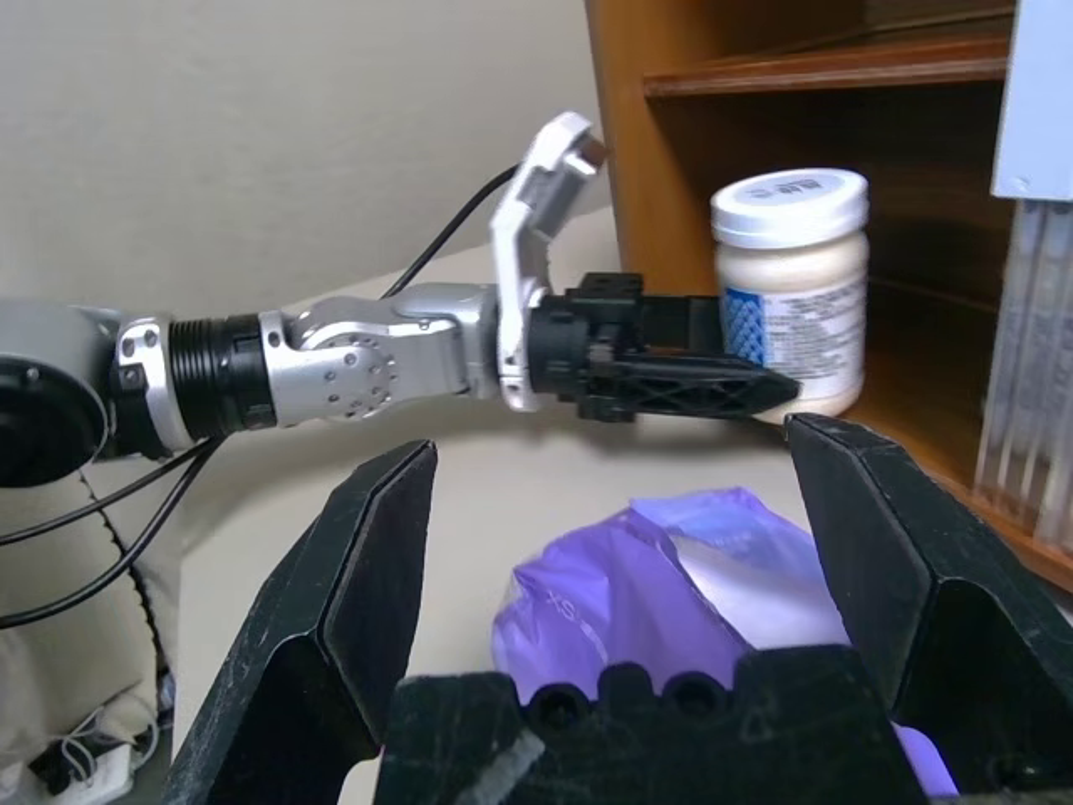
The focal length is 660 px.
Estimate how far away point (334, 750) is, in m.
0.072
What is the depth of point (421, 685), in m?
0.061
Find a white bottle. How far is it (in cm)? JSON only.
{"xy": [792, 259], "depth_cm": 23.4}
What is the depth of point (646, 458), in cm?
29.0
